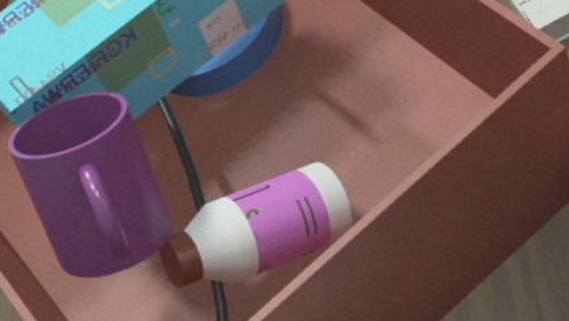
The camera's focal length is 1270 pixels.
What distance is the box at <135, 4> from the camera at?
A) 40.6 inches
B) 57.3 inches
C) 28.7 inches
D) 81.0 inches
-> C
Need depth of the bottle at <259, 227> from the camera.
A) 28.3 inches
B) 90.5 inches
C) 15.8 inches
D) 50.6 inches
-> A
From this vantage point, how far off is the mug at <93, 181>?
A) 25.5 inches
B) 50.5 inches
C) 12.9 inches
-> A
